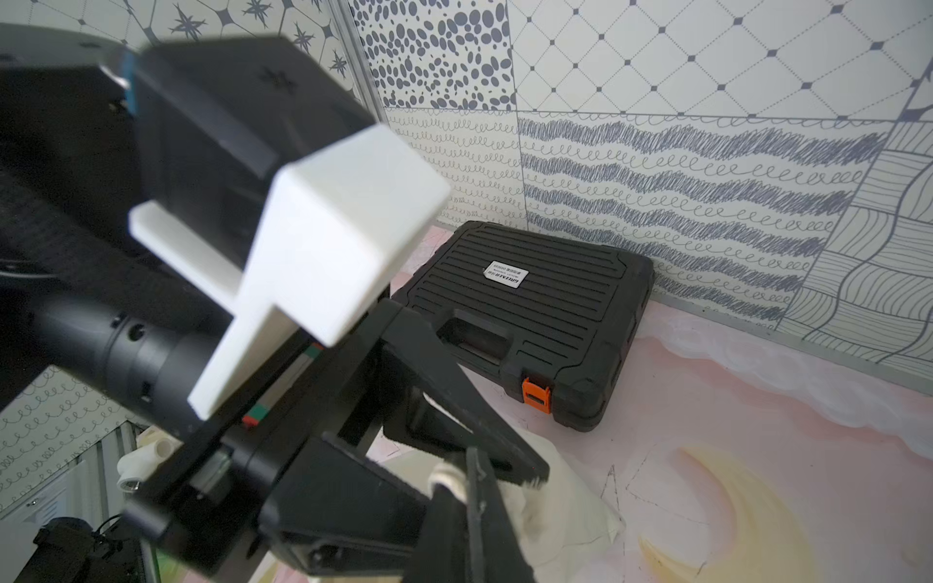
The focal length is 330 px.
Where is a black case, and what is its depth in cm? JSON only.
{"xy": [549, 333], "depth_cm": 44.6}
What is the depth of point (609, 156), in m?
0.49
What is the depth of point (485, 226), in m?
0.66
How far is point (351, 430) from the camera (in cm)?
13.7
